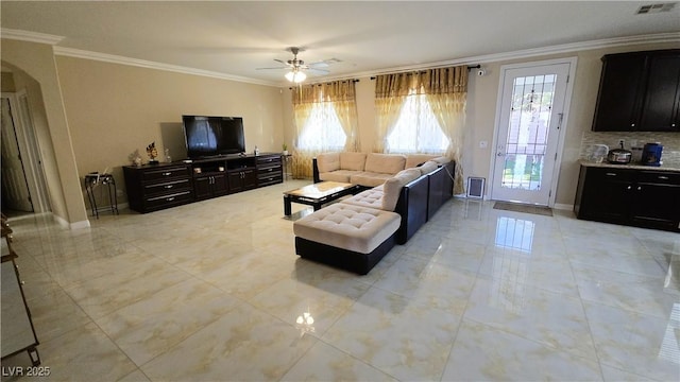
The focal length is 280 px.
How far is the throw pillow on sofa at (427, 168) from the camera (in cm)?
423.0
